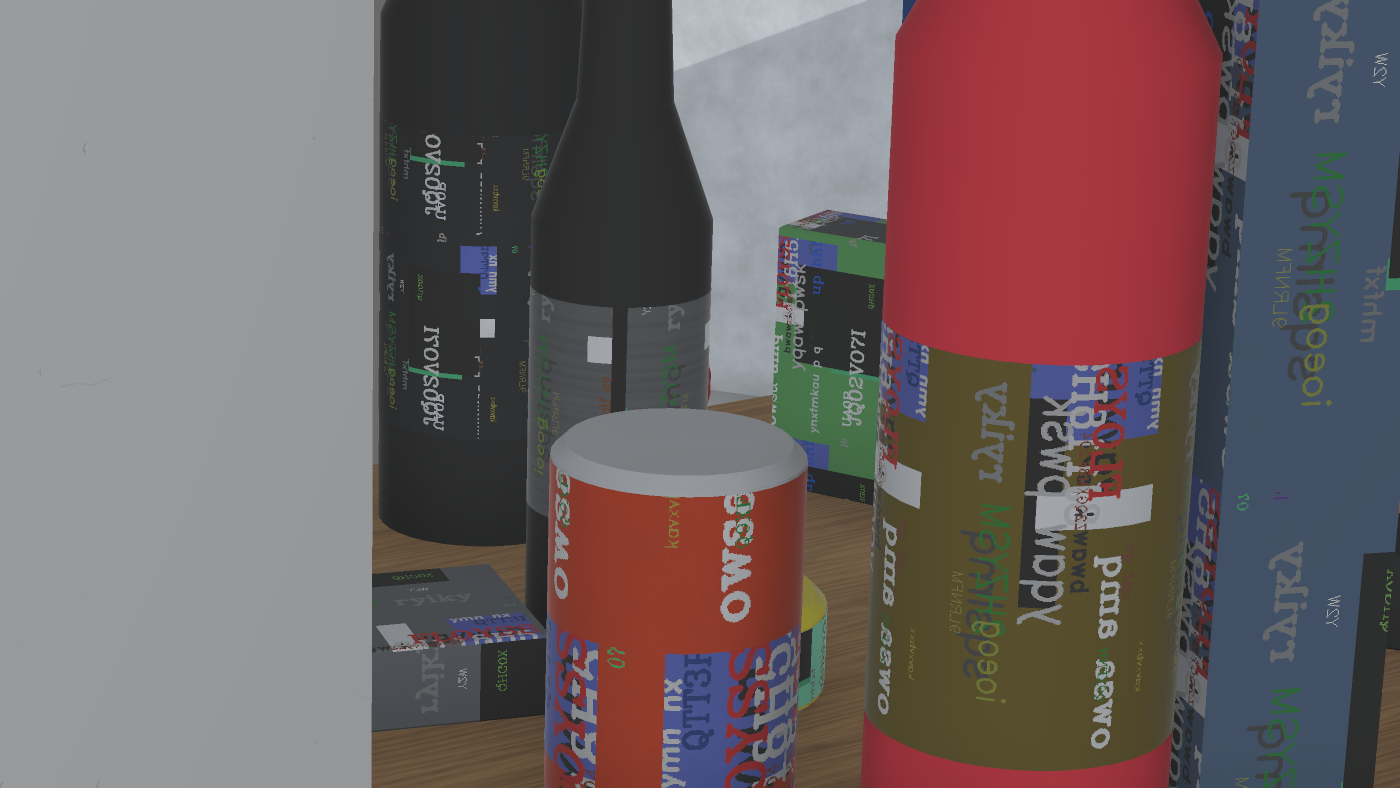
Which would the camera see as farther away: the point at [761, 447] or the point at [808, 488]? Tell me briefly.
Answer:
That would be the point at [808, 488].
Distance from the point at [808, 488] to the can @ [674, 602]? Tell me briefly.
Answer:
Close to 34.6 centimeters.
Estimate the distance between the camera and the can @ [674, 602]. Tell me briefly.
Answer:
Around 94.2 centimeters.
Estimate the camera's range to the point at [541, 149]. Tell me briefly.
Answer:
That's 117.8 centimeters.
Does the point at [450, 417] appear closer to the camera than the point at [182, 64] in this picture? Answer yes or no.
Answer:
no
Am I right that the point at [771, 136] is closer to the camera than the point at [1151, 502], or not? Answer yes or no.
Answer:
no
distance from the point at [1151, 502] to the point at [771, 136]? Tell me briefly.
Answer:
Just about 279.5 centimeters.
